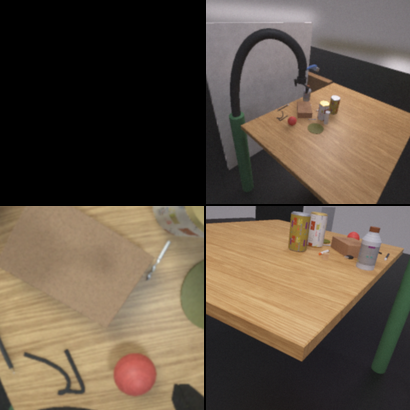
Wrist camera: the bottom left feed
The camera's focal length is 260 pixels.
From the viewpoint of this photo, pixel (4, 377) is 355 mm away.
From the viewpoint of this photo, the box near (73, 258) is 265 mm away.
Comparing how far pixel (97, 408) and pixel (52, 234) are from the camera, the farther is pixel (97, 408).
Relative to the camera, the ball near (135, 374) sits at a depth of 295 mm.
